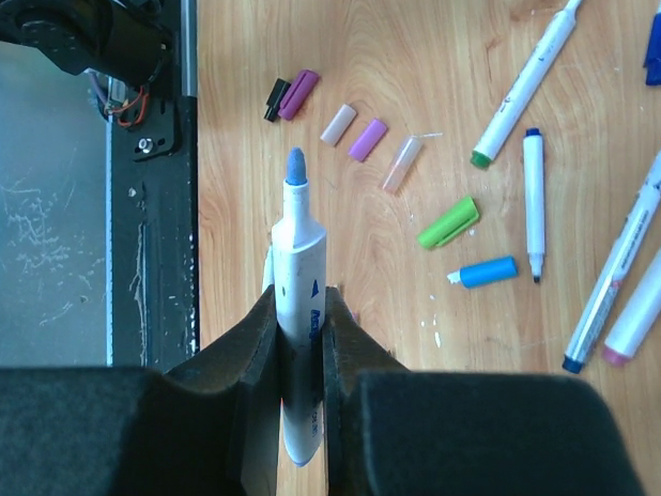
What's the distance between point column 396, row 182 and point column 226, row 217 in inches?
Answer:
6.2
How far are point column 563, row 372 and point column 597, row 169 from each other in inches?
Answer:
4.4
In terms of distance from the camera, by what margin does point column 226, row 217 exceed point column 596, row 120 in inches?
Answer:
5.2
How far from the camera would you say point column 120, row 118 is in inches?
Answer:
16.9
Estimate the true distance between point column 585, row 359 and point column 596, row 120. Measure in inches.
Answer:
5.1
Give me the depth of point column 585, row 359. Measure in inches.
Answer:
8.6
Seen from the camera, which is farther off, point column 563, row 372 or point column 396, row 182?
Answer:
point column 396, row 182
depth of point column 597, row 169
Measure in inches.
Answer:
8.9
